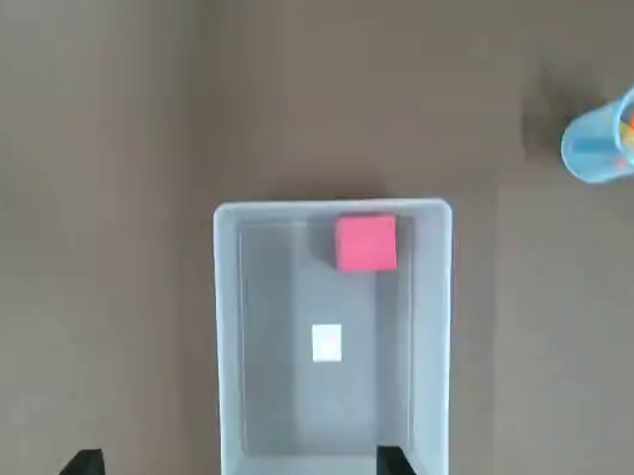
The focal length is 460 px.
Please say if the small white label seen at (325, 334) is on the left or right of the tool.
That's right.
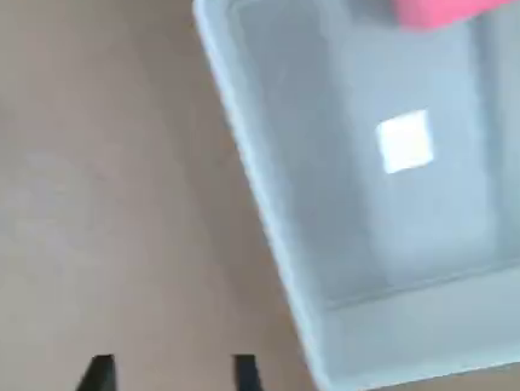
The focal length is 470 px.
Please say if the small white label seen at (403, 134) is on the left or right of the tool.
That's right.
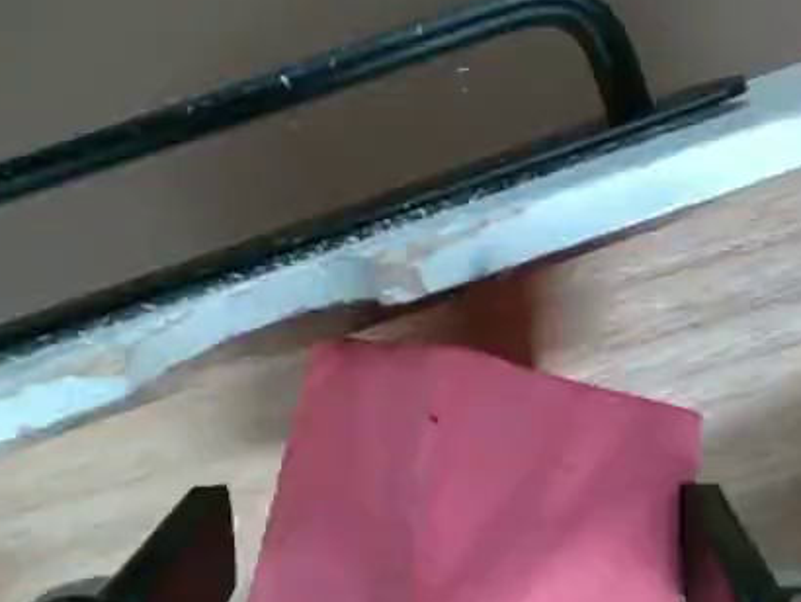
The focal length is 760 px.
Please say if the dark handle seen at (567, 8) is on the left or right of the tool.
That's right.
